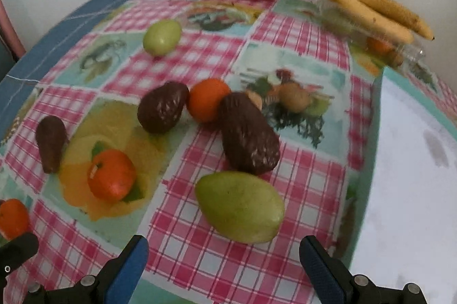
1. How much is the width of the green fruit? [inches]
About 1.9 in
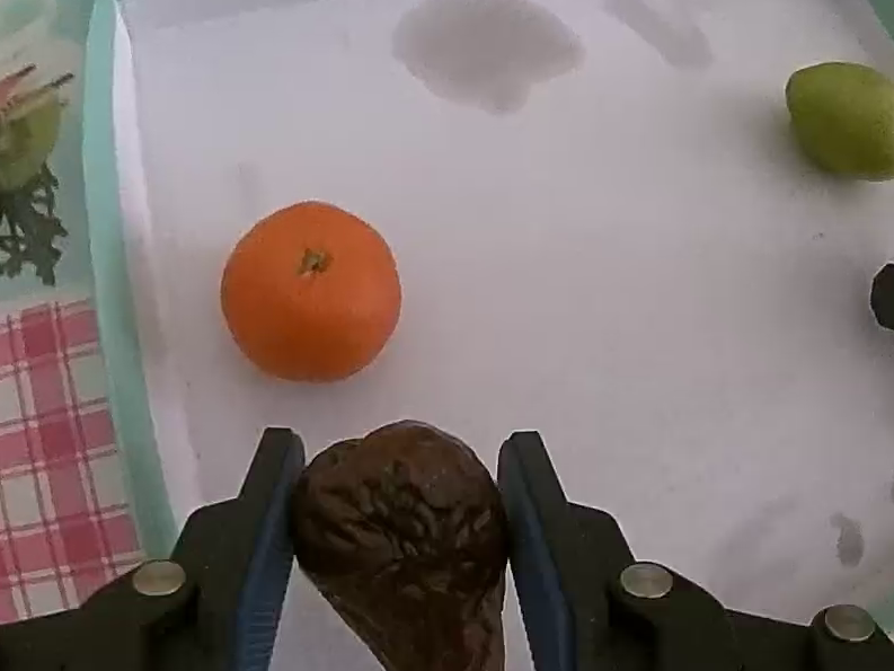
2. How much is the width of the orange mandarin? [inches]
About 1.5 in
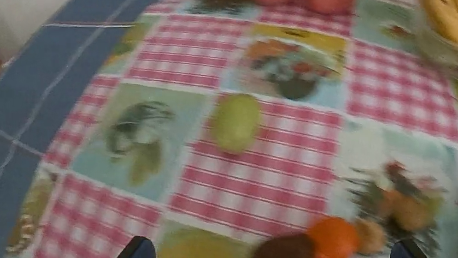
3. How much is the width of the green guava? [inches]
About 1.5 in
